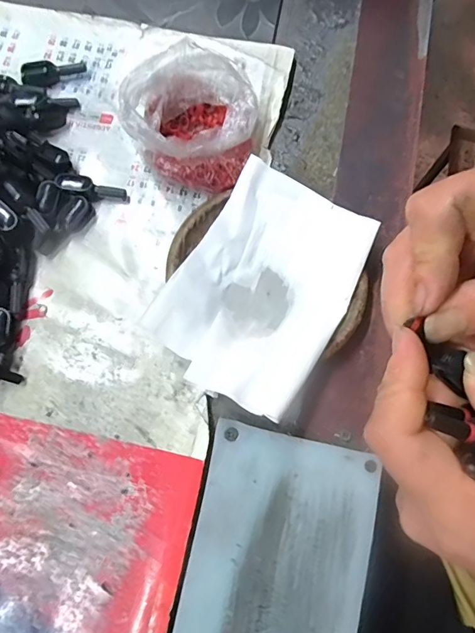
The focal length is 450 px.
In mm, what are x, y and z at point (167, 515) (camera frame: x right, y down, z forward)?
(-39, 112, 255)

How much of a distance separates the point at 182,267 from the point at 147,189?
0.068m

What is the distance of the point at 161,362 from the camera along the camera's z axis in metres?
0.274

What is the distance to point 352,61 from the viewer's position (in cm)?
31.0

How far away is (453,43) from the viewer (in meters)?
1.053

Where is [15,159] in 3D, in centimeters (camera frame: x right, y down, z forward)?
(-14.0, -9.9, 28.5)

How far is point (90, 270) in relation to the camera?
0.286 m

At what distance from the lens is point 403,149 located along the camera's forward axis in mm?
296

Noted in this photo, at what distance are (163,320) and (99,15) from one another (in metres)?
0.232

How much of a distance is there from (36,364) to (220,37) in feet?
0.826

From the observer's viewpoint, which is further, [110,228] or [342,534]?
[110,228]

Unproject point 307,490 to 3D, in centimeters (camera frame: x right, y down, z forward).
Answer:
(3.9, 9.7, 25.1)

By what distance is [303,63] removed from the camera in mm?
313

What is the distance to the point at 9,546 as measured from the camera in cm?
25.6

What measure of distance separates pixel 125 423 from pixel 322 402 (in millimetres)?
116

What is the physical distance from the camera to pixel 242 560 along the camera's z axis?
0.801ft

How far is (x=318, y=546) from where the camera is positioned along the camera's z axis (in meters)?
0.246

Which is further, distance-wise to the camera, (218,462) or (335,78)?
(335,78)

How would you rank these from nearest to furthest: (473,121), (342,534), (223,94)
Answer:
(342,534), (223,94), (473,121)

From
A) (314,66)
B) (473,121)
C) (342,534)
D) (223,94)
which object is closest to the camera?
(342,534)

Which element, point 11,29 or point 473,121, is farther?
point 473,121

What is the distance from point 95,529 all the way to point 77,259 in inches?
6.35
